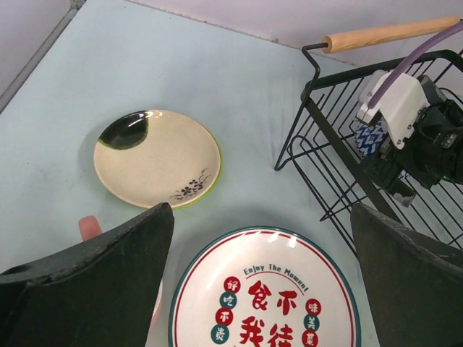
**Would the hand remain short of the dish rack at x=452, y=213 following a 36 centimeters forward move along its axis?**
nope

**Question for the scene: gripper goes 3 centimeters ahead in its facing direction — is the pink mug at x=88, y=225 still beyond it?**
yep

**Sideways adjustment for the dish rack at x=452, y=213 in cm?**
29.8 centimeters right

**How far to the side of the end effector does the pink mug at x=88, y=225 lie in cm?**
14.7 centimeters left

